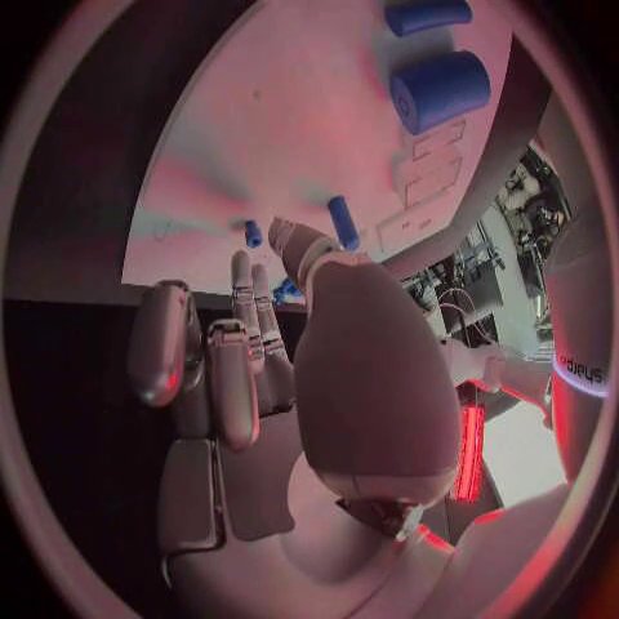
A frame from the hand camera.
range the surface at column 259, row 143 to the surface at column 384, row 191 (cm): 13.5
closest to lens, the surface at column 192, row 143 or the surface at column 334, row 145: surface at column 192, row 143
nearest pick (the surface at column 259, row 143, the surface at column 384, row 191): surface at column 259, row 143
